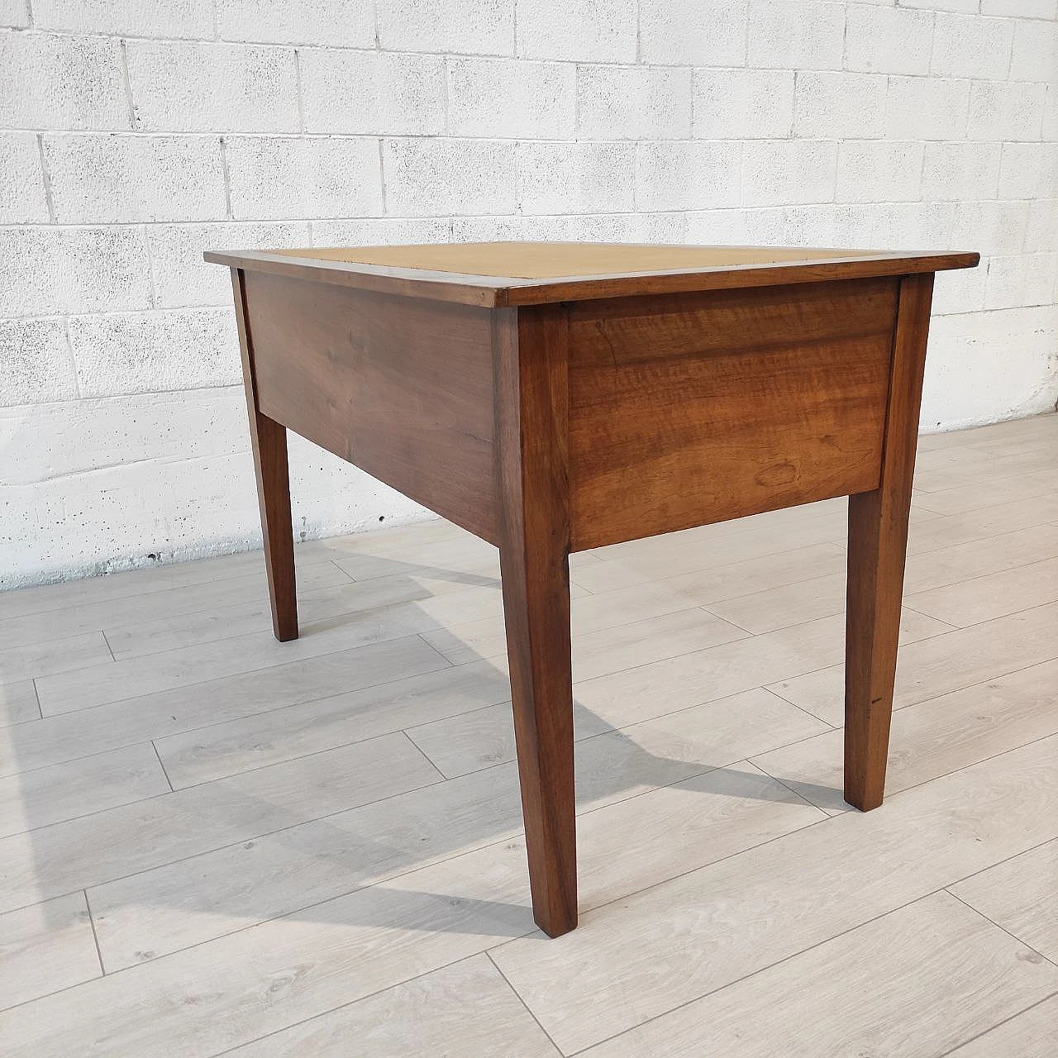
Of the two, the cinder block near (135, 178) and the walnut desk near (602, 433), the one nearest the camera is the walnut desk.
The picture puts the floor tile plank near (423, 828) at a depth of 2.40 m.
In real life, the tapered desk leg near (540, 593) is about 0.80 m long.
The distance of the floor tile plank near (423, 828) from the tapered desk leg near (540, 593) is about 0.58 m.
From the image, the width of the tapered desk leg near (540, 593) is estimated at 0.08 m.
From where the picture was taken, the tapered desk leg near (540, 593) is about 2.00 m away.
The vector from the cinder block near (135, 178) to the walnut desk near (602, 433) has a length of 1.89 m.
